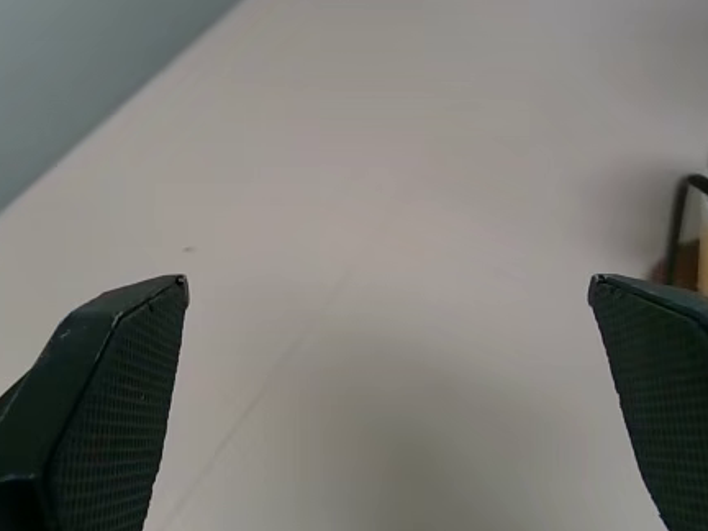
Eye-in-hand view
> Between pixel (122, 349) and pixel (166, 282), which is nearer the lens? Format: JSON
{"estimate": "pixel (122, 349)"}
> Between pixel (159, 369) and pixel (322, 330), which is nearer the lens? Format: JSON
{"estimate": "pixel (159, 369)"}
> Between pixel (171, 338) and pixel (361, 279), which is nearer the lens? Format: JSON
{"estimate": "pixel (171, 338)"}
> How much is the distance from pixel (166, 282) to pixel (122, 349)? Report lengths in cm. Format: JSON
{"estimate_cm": 2.7}
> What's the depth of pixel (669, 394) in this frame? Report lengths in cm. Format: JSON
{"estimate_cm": 8.3}
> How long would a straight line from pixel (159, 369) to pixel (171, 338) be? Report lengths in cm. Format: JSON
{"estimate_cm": 0.7}
